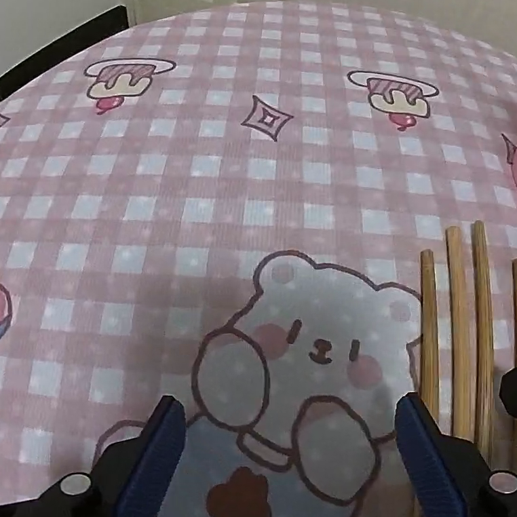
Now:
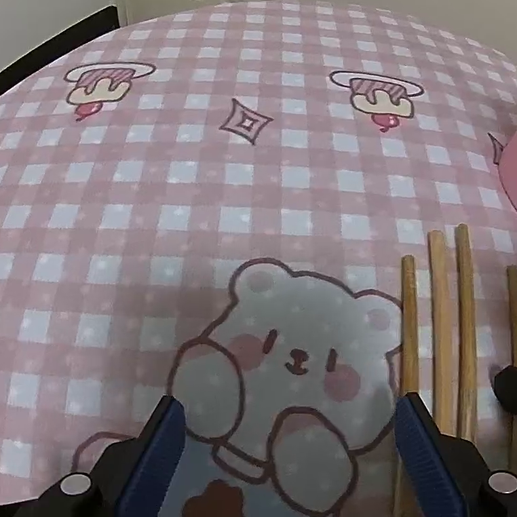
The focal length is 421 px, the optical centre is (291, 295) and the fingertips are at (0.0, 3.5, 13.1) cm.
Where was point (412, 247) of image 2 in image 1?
[431, 242]
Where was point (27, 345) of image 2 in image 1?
[50, 333]
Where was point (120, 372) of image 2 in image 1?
[145, 361]
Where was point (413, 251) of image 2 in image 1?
[431, 246]
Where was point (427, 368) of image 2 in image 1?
[447, 359]
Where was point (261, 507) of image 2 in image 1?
[285, 494]
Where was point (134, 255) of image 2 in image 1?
[159, 246]
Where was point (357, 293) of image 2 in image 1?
[378, 285]
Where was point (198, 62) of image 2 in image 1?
[218, 60]
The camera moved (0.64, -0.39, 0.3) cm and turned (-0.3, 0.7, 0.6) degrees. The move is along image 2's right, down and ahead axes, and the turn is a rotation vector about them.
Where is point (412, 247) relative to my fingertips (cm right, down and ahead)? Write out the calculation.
Match in image 1: (431, 242)
Lens distortion: too large to triangulate
Depth by eye: about 16.5 cm
Right of the camera: about 4.9 cm
Down from the camera: about -1.9 cm
Offset = (right, down, depth) - fingertips = (4.9, -1.9, 16.5) - (0.0, 3.5, 13.1) = (4.9, -5.4, 3.4) cm
Between the fingers? no
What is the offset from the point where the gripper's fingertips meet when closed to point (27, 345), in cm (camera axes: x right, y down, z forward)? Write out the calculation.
Match in image 1: (50, 333)
Lens distortion: too large to triangulate
Depth by eye: about 12.7 cm
Right of the camera: about -9.3 cm
Down from the camera: about 1.8 cm
Offset = (right, down, depth) - fingertips = (-9.3, 1.8, 12.7) - (0.0, 3.5, 13.1) = (-9.3, -1.7, -0.4) cm
Between the fingers? no
